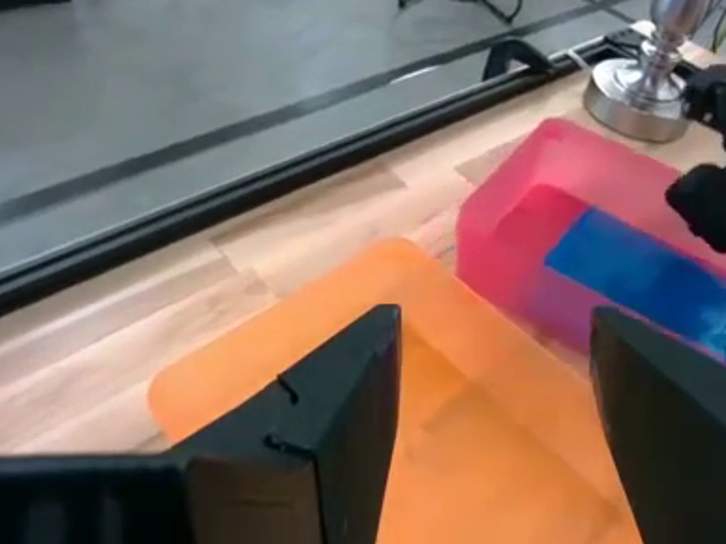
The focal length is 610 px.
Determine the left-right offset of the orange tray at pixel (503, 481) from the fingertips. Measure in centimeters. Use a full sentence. The lateral shift required before the jaws line up with the orange tray at pixel (503, 481) is 3 cm right.
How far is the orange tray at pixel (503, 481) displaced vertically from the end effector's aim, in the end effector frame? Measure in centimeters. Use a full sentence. In the gripper's frame, the orange tray at pixel (503, 481) sits relative to its pointing line, up or down, at 22 cm down.
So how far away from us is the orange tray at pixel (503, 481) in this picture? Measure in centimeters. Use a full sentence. The orange tray at pixel (503, 481) has a depth from the camera of 38 cm.
